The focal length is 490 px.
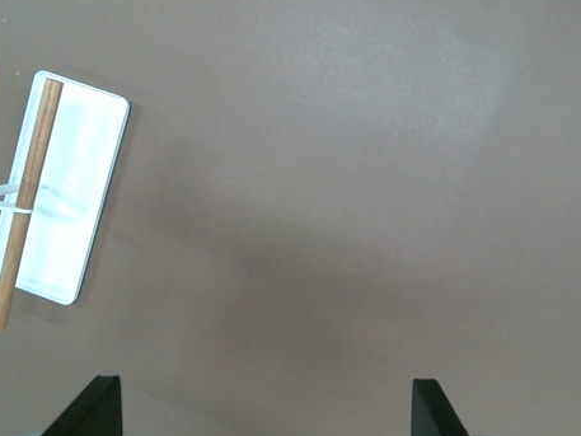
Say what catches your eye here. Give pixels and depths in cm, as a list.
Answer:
- rack [55, 191]: 54.3 cm

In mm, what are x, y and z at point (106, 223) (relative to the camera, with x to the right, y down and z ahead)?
(-202, 5, 545)

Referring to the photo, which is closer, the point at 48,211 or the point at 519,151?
the point at 519,151

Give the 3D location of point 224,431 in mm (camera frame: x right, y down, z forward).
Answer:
(-75, 244, 570)

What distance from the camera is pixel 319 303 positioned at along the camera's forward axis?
1.748 ft

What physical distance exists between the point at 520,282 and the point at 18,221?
1.611 ft

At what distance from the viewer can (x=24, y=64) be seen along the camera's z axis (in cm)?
52.7

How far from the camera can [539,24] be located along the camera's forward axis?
1.519ft

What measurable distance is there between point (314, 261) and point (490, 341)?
0.669 feet

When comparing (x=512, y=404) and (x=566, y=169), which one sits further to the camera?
(x=512, y=404)

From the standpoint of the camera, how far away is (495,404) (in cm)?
52.9

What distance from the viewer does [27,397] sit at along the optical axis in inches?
23.28

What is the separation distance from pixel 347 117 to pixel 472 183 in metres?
0.14

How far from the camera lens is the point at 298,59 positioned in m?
0.49

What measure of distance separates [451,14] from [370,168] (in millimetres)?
169

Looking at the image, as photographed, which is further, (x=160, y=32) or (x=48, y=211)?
(x=48, y=211)

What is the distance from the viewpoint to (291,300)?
53.6 cm

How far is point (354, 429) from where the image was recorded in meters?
0.55
